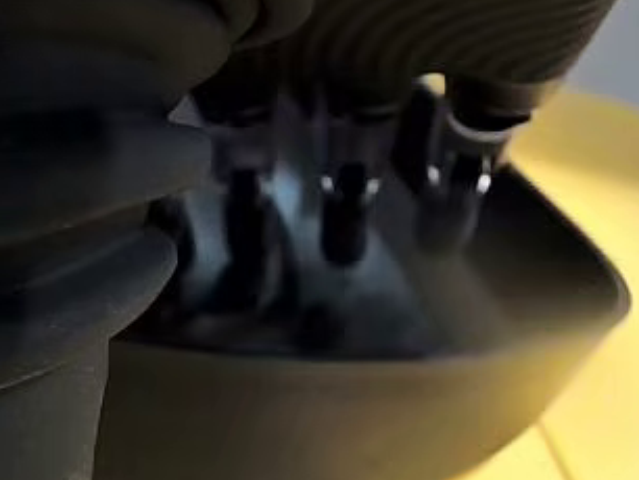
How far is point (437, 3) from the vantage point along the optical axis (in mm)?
95

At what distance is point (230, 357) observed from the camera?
0.369 feet

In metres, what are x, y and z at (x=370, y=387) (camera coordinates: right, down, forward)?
(0.010, 0.030, 0.126)

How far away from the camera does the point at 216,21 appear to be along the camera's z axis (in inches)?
2.64

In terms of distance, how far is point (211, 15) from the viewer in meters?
0.066

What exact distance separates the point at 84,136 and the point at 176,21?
14 mm

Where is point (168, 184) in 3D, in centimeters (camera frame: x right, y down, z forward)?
(-1.6, -0.6, 6.7)

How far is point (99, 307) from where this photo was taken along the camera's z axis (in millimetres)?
63

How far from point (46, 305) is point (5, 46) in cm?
2.3

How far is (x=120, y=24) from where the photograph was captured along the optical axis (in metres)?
0.057

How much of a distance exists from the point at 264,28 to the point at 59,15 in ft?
0.092

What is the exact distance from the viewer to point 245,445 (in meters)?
0.122

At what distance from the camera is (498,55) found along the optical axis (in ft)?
0.346

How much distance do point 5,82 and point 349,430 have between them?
102 millimetres

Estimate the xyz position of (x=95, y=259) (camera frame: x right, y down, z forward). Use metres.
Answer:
(-0.023, 0.002, 0.065)

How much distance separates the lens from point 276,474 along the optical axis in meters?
0.130
